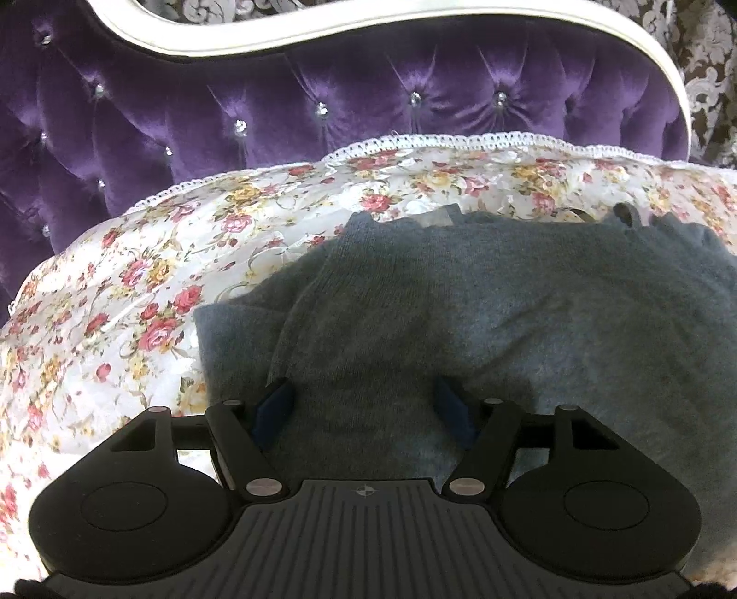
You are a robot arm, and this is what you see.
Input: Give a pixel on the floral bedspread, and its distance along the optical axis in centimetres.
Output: <115, 300>, 20.7 centimetres
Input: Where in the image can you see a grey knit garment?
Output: <461, 300>
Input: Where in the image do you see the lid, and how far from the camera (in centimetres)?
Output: I don't see any lid in this image.
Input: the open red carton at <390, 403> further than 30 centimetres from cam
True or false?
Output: There isn't an open red carton in this view.
